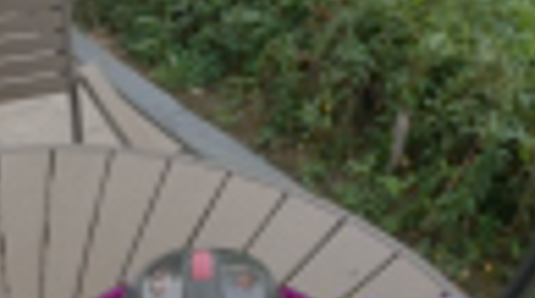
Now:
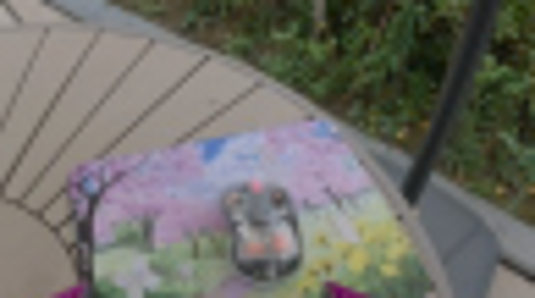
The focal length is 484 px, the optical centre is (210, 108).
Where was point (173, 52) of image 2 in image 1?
[307, 208]
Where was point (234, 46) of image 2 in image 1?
[308, 172]
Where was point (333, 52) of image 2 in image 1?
[409, 189]
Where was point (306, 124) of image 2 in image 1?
out of view
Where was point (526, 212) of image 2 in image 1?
out of view
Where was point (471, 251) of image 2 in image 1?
out of view
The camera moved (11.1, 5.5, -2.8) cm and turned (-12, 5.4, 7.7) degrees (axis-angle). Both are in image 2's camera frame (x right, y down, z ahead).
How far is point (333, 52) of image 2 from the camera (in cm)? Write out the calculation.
Match in image 1: (409, 189)
Lens distortion: too large to triangulate
Estimated depth ≈ 172.1 cm
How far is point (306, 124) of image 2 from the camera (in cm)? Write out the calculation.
Match in image 1: out of view, so can't triangulate
Estimated depth ≈ 49.6 cm
